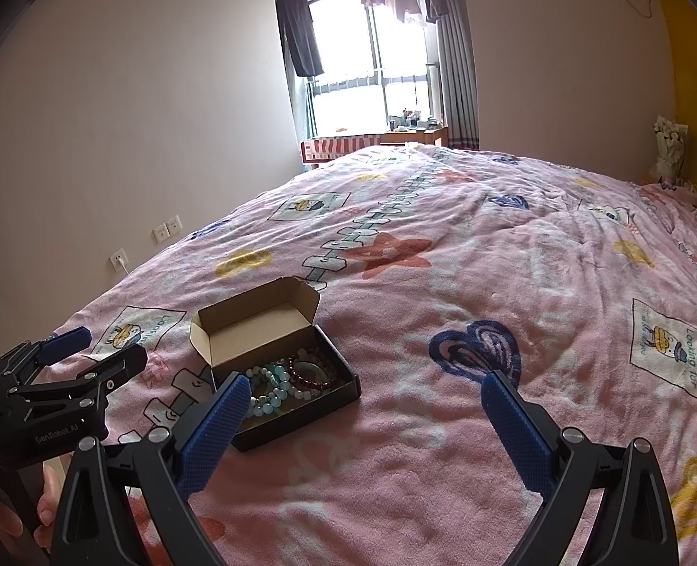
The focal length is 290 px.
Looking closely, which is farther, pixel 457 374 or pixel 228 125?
pixel 228 125

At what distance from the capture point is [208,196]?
1.584 metres

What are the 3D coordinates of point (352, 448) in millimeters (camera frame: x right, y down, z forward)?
(2, 160, 250)

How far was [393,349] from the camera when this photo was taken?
35.0cm

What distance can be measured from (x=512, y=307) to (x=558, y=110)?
1.756 m

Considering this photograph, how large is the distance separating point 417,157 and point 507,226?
0.723 metres

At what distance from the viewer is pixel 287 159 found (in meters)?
2.069

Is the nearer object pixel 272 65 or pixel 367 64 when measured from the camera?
pixel 272 65

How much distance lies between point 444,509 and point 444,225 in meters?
0.538

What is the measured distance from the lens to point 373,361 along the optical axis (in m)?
0.340

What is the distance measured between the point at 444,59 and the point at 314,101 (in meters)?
1.509

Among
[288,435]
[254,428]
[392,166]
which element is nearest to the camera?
[254,428]

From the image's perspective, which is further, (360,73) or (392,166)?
(360,73)

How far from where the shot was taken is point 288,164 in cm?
210.3

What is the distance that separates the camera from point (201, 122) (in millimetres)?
1376

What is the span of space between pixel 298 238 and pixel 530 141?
68.03 inches

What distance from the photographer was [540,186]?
0.786 metres

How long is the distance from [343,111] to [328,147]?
0.854m

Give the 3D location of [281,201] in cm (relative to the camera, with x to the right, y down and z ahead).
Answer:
(-20.3, -24.6, 84.0)

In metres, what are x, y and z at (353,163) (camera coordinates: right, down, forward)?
(0.017, -0.486, 1.120)

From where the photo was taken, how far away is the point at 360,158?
47.69 inches

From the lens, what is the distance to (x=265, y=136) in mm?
1817

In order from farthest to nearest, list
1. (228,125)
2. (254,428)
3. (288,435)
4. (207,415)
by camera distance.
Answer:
(228,125) > (288,435) > (254,428) > (207,415)
